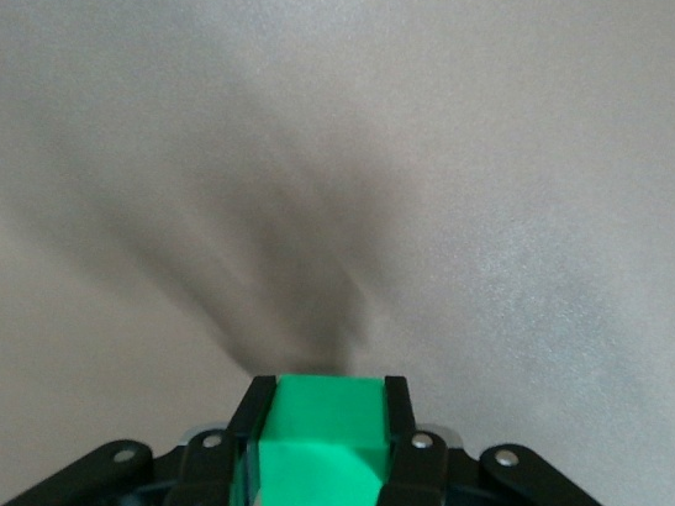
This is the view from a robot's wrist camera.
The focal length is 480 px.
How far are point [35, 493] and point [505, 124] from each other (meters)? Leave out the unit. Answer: 0.155
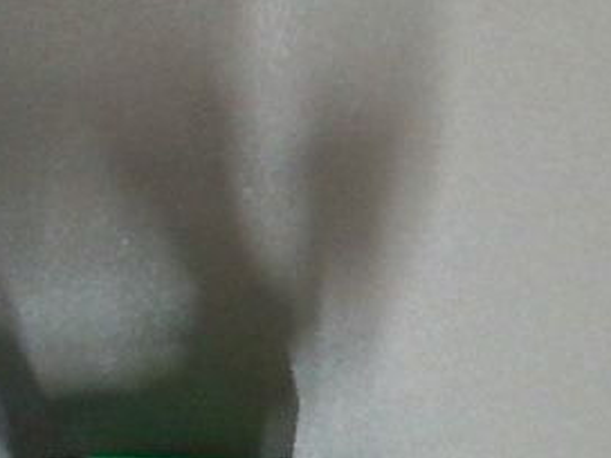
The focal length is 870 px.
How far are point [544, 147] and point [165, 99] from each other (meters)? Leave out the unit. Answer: 0.062
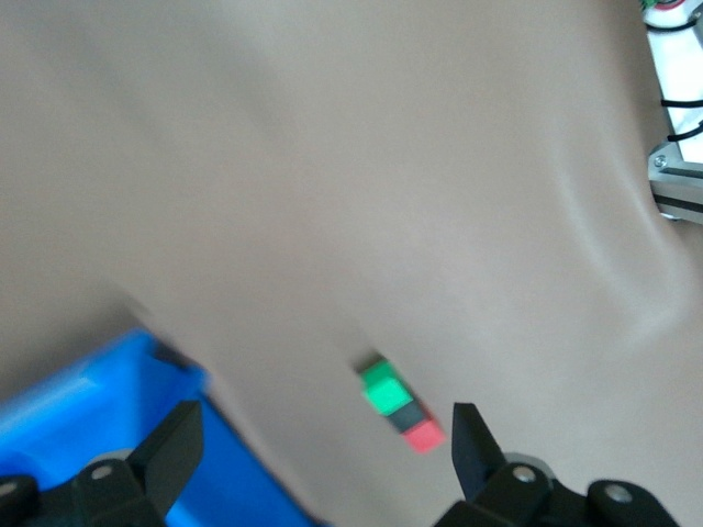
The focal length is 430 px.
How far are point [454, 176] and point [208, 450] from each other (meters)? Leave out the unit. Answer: 0.360
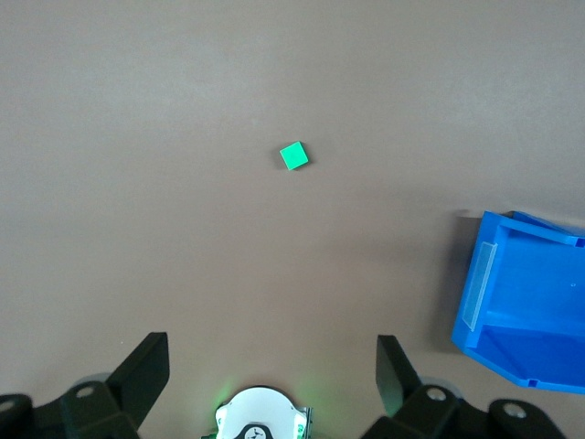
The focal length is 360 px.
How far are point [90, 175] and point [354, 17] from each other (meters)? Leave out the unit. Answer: 0.514
